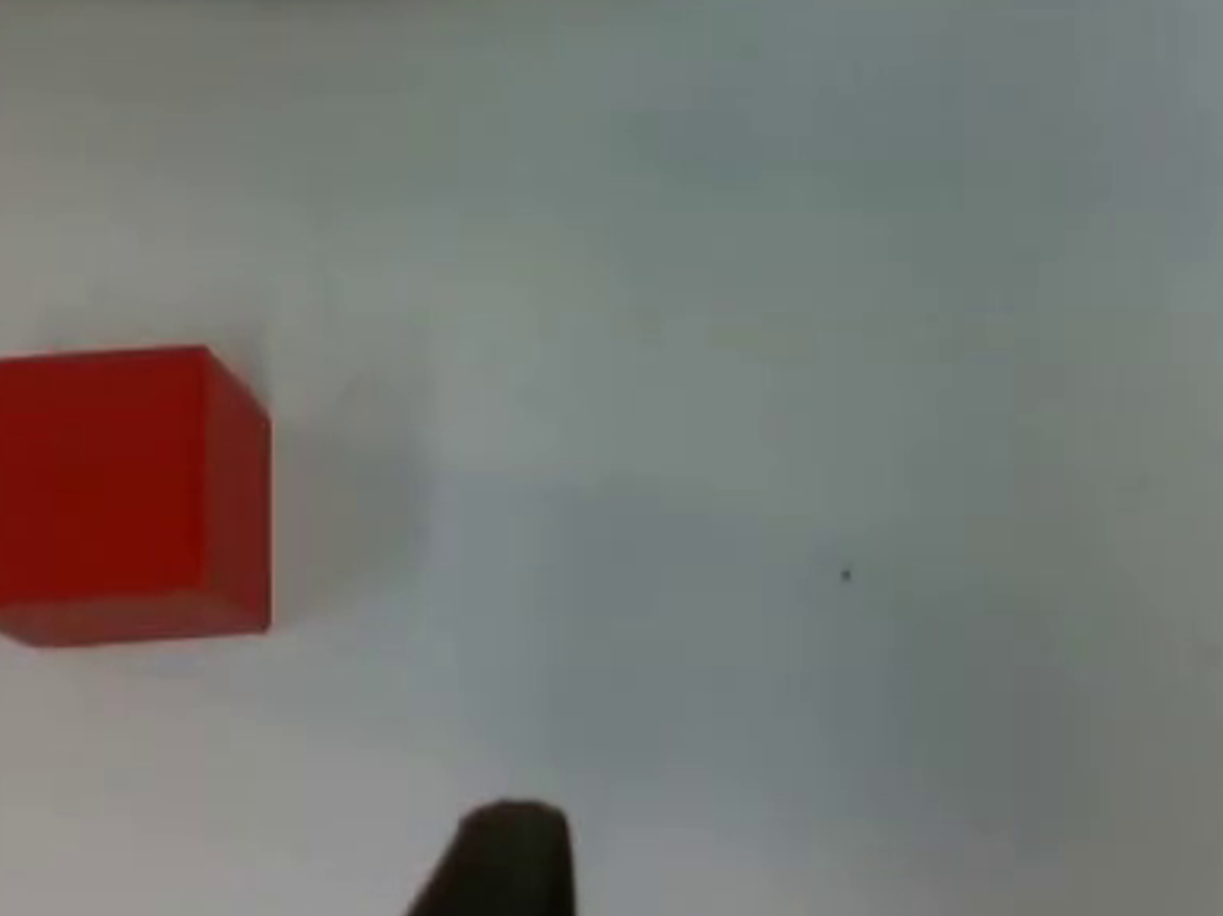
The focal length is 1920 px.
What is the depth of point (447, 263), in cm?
42.6
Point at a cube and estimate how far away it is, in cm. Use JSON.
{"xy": [109, 494], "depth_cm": 36.0}
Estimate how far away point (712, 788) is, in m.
0.386
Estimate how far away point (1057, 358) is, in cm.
41.1
